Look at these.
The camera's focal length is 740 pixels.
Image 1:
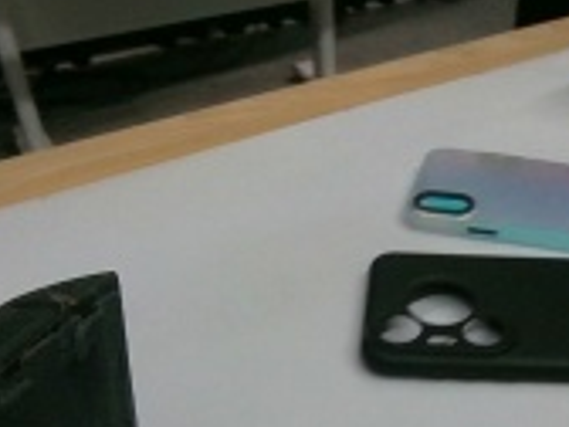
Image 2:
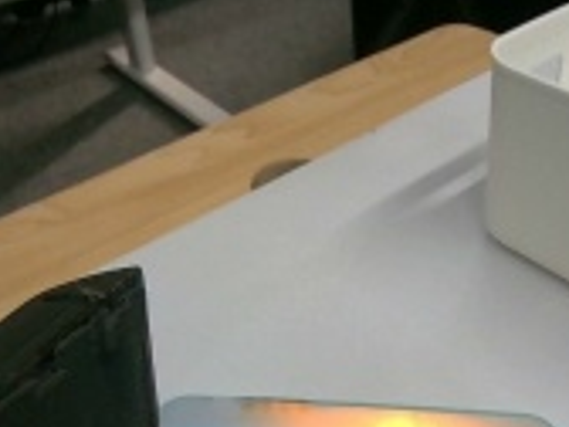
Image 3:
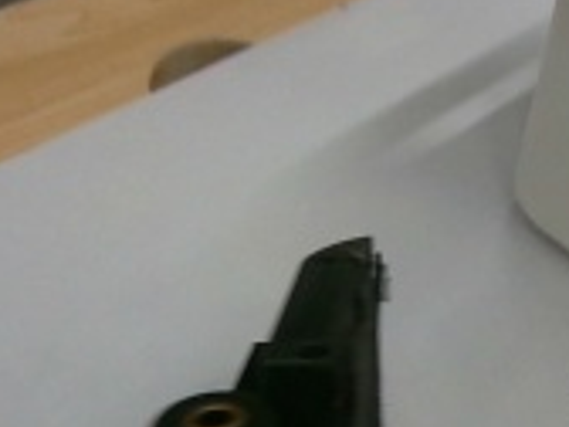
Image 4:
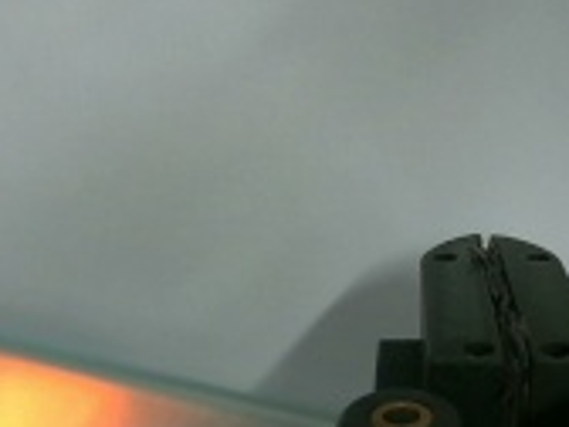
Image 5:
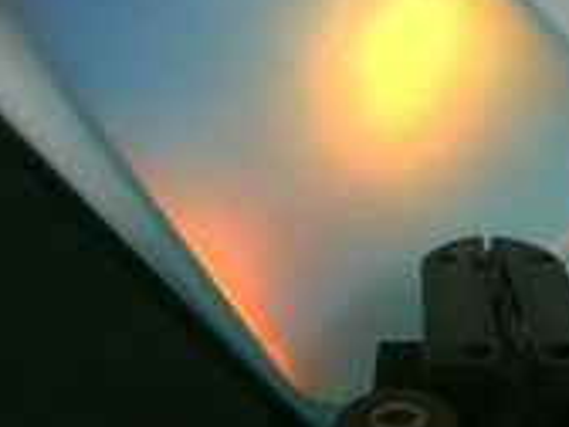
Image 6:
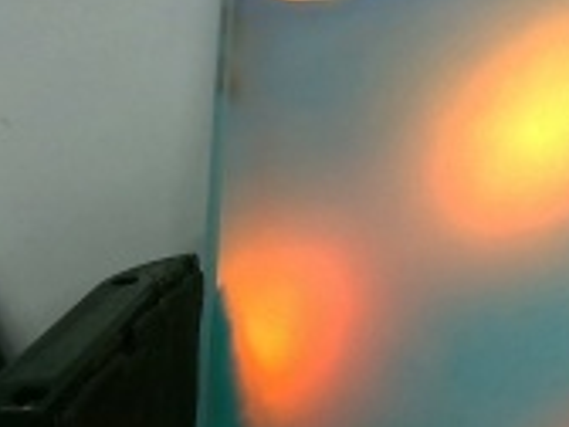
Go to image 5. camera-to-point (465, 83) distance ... 133 millimeters.
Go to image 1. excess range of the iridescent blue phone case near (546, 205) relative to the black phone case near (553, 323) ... 77 millimeters.
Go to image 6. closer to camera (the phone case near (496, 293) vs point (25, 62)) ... The phone case near (496, 293).
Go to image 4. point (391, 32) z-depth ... 129 millimeters.
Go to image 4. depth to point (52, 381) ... 107 millimeters.
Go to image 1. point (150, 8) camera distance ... 1830 millimeters.
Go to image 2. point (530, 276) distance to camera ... 323 millimeters.
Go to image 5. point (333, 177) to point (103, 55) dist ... 49 millimeters.
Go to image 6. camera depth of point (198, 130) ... 121 millimeters.
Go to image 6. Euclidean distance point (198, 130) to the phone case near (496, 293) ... 55 millimeters.
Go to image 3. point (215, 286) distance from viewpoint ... 198 millimeters.
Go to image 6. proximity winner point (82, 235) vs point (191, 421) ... Point (191, 421).
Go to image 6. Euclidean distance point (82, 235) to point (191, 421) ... 41 millimeters.
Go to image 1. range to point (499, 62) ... 617 millimeters.
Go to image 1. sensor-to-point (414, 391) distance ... 286 millimeters.
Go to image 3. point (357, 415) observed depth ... 79 millimeters.
